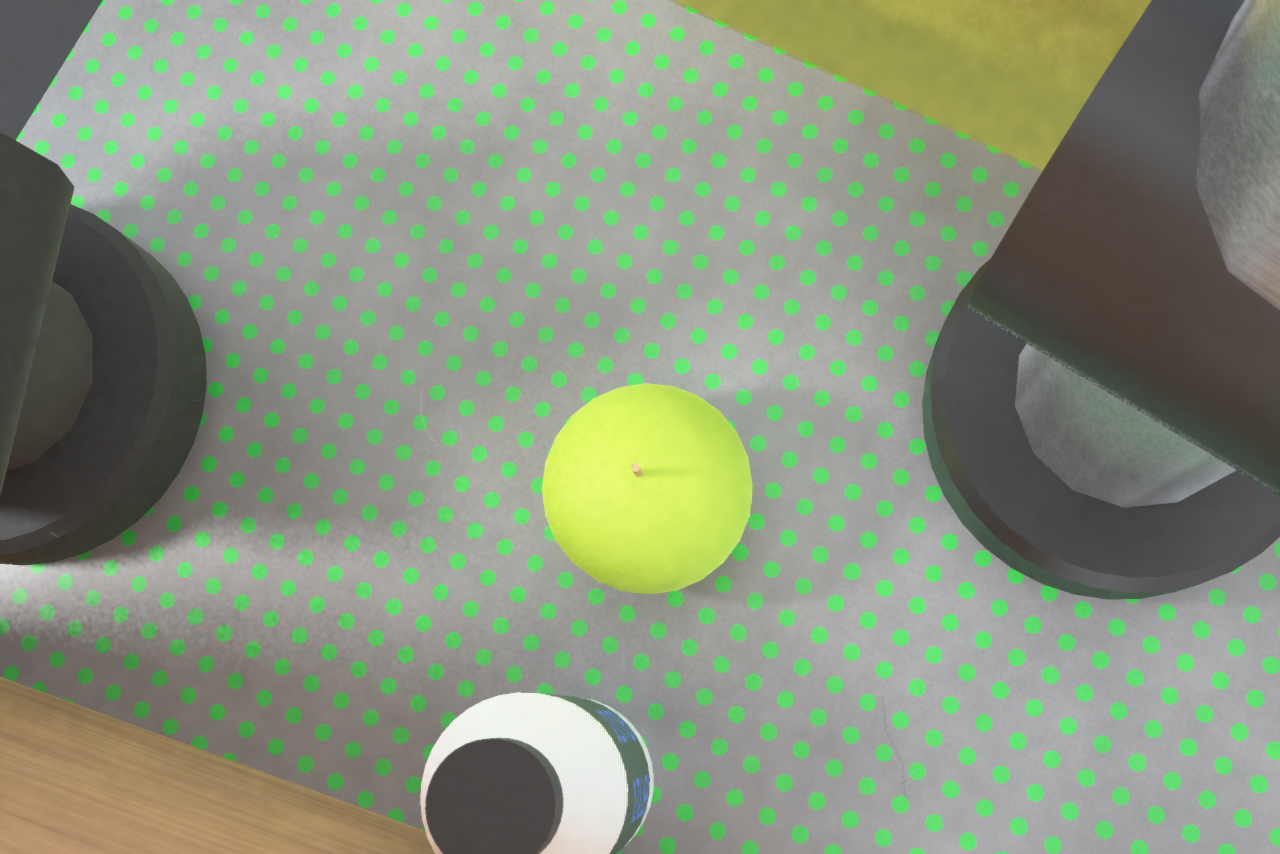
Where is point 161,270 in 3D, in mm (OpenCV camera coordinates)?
(-160, -52, 501)

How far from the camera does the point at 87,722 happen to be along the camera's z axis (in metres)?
0.463

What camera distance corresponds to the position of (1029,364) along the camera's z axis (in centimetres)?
42.5

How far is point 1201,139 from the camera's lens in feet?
0.874

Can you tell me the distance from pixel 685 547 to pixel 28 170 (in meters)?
0.208

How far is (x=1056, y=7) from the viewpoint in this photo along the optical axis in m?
0.528

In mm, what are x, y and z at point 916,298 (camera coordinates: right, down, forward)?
(90, -42, 492)

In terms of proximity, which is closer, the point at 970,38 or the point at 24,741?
the point at 24,741

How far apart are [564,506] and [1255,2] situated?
0.246m

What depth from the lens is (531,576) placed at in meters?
0.486

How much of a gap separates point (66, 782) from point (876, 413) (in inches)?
10.38

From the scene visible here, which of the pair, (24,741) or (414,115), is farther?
(414,115)

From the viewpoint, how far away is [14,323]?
40.7cm

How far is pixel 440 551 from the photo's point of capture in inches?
19.32

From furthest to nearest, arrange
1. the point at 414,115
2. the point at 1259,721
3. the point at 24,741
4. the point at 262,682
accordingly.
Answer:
the point at 414,115 → the point at 262,682 → the point at 1259,721 → the point at 24,741

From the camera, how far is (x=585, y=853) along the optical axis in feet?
1.212

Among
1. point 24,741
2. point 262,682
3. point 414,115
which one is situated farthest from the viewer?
point 414,115

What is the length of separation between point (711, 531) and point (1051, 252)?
173 mm

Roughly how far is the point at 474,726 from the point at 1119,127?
0.684ft

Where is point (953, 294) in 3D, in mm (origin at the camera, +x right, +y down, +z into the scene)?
(102, -43, 491)

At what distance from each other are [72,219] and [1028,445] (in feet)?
1.018

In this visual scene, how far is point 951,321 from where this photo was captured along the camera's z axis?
456 mm
